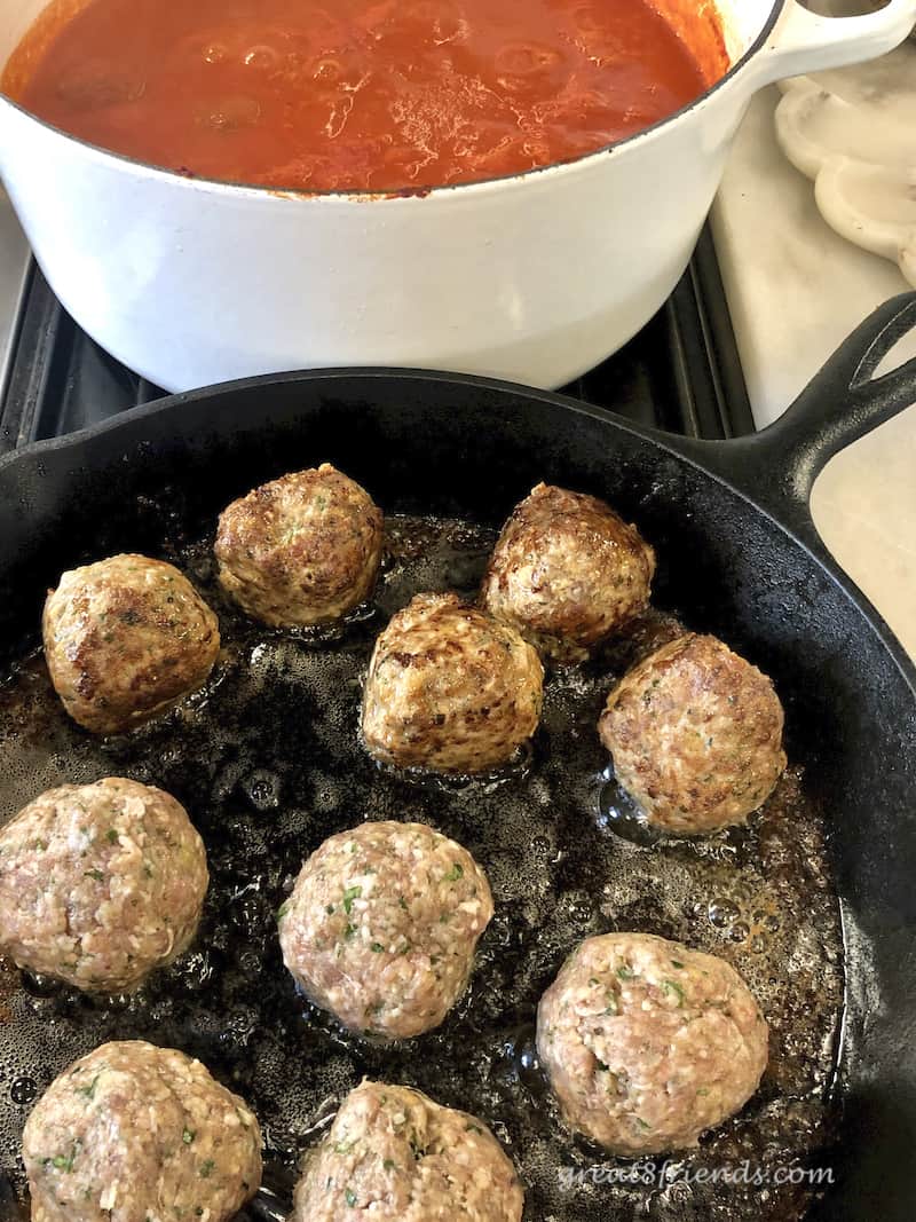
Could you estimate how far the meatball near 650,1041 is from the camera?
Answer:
~14.4 inches
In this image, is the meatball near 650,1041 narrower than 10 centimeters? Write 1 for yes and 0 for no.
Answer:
1
